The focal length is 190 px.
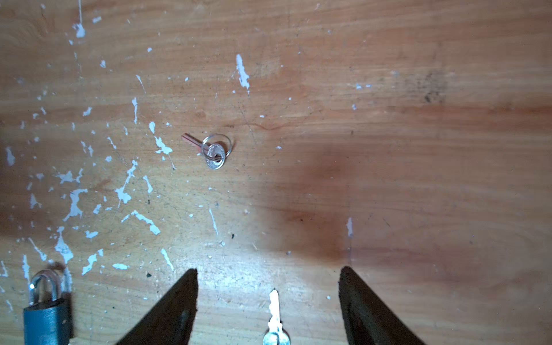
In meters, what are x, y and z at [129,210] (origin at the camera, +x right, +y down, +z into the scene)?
(-0.124, 0.037, 0.171)

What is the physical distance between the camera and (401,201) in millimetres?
134

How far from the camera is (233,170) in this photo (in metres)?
0.156

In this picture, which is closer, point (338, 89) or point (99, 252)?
point (338, 89)

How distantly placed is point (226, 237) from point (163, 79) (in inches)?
5.48

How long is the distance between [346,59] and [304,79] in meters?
0.034

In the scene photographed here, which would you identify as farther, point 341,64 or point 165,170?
point 165,170

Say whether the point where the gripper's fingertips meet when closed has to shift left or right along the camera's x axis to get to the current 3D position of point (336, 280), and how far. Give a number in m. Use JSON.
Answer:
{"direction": "right", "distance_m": 0.049}

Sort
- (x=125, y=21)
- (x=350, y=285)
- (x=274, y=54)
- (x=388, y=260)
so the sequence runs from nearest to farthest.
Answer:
(x=350, y=285) < (x=388, y=260) < (x=274, y=54) < (x=125, y=21)

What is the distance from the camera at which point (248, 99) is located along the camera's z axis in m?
0.157

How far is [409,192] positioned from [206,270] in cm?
16.2

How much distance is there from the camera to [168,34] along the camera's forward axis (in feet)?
0.567

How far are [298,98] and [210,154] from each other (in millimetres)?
83

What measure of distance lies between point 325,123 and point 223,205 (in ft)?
0.328

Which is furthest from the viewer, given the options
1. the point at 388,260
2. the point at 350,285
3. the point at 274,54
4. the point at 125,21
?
the point at 125,21

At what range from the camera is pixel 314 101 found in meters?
0.148

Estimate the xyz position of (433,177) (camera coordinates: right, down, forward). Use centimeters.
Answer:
(11.2, 0.7, 13.1)

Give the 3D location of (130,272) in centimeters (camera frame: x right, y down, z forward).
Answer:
(-12.1, 8.6, 16.8)

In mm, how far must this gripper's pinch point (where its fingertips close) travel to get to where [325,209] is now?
67

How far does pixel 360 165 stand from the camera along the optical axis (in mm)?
140

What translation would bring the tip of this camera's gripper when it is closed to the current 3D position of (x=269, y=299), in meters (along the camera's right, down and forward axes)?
(0.001, 0.043, 0.052)

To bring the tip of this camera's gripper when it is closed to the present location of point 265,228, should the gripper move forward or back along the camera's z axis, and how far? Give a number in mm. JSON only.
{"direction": "forward", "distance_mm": 55}

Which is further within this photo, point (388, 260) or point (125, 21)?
point (125, 21)

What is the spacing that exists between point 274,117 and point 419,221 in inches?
4.85

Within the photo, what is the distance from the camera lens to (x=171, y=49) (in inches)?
6.74

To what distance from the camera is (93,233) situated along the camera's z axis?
176mm

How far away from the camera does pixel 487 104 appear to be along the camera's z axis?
0.128 meters
